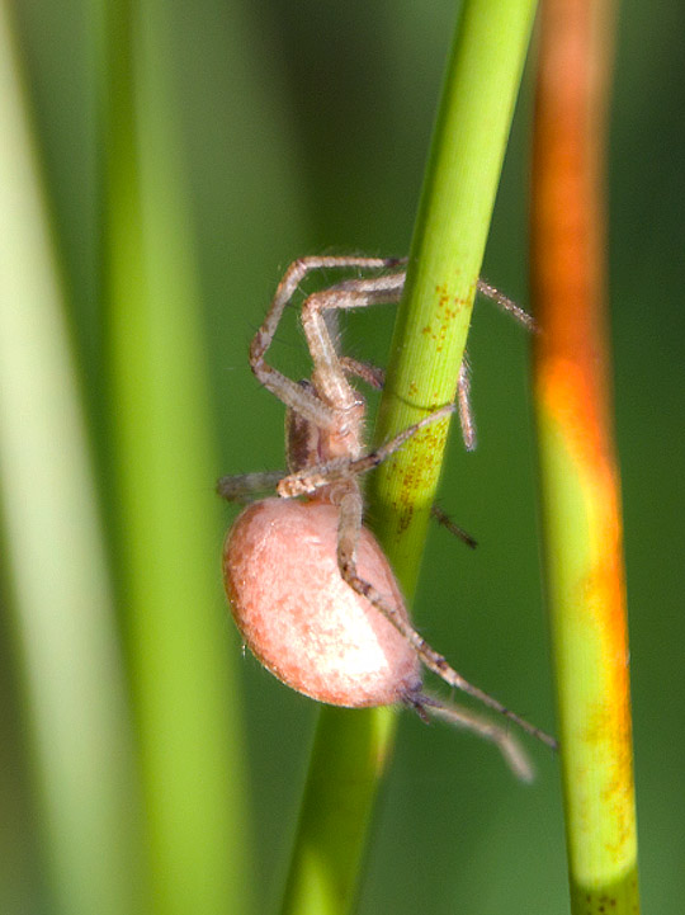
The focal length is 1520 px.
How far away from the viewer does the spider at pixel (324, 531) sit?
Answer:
0.045m
